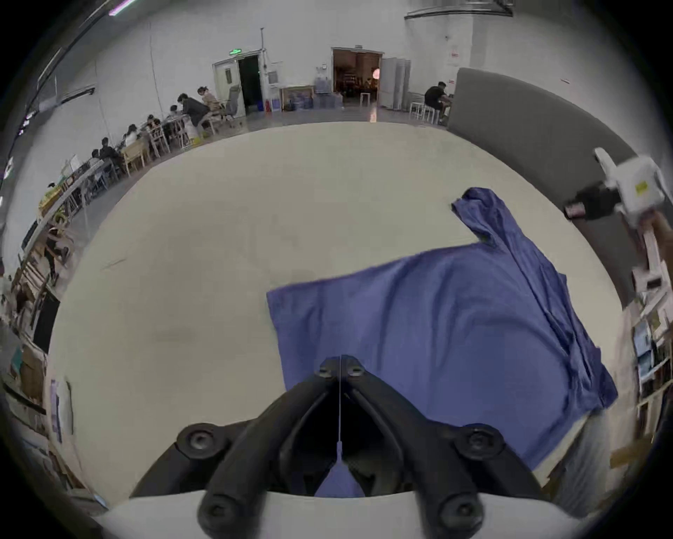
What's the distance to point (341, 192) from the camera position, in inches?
Relative to the camera, point (341, 192) sits at a depth of 15.6 in.
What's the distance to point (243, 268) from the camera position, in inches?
Relative to the camera, point (243, 268) sits at a depth of 10.7 in.
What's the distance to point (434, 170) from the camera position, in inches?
Relative to the camera, point (434, 170) sits at a depth of 19.7 in.
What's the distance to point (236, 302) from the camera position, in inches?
Relative to the camera, point (236, 302) sits at a depth of 9.4 in.
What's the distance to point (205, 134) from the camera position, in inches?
Relative to the camera, point (205, 134) sits at a depth of 121.4 in.
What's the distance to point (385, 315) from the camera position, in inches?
Relative to the camera, point (385, 315) sits at a depth of 9.0 in.
